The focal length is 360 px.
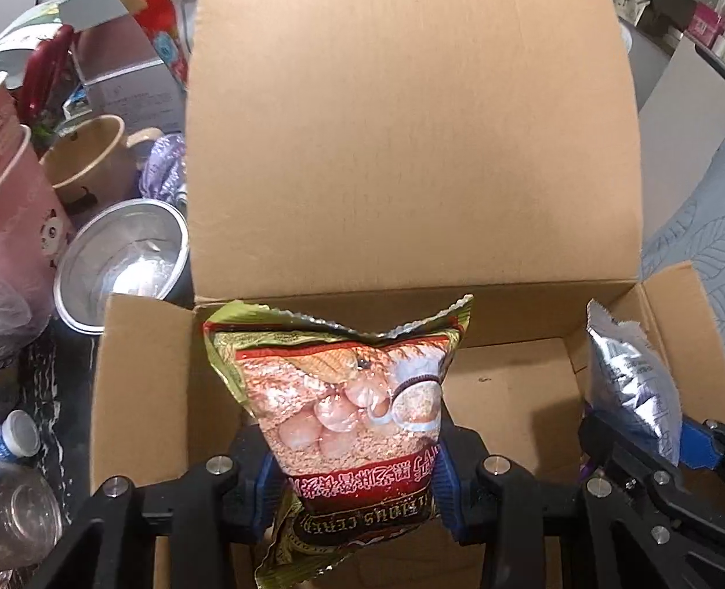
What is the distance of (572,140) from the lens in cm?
13.3

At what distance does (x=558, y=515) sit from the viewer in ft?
0.197

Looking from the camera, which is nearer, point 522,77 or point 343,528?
point 343,528

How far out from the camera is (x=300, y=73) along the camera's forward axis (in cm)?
11.2

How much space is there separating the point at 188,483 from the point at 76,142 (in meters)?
0.295

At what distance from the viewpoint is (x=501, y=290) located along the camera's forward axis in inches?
5.93

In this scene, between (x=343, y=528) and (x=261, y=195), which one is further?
(x=261, y=195)

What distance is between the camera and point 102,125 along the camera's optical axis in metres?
0.206

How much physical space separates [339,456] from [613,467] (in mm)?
100

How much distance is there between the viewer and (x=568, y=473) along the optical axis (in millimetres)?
185

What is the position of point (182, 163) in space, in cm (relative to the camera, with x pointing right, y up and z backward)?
(-13.1, 9.6, -22.4)

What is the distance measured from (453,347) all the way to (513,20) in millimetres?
148

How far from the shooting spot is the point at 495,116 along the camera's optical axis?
0.413 ft

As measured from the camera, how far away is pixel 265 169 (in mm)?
119

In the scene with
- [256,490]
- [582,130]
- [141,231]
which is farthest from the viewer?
[141,231]

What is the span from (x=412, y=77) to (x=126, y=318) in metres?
0.134

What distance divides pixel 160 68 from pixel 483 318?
0.293 metres

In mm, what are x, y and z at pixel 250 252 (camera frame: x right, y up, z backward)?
(-41, 16, -126)

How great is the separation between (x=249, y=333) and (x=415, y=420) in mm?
47

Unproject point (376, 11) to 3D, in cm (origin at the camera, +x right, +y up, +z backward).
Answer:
(0.6, 11.2, -10.9)

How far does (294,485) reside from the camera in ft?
0.246

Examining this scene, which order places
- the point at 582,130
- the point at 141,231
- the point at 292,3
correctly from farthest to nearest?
the point at 141,231 > the point at 582,130 > the point at 292,3
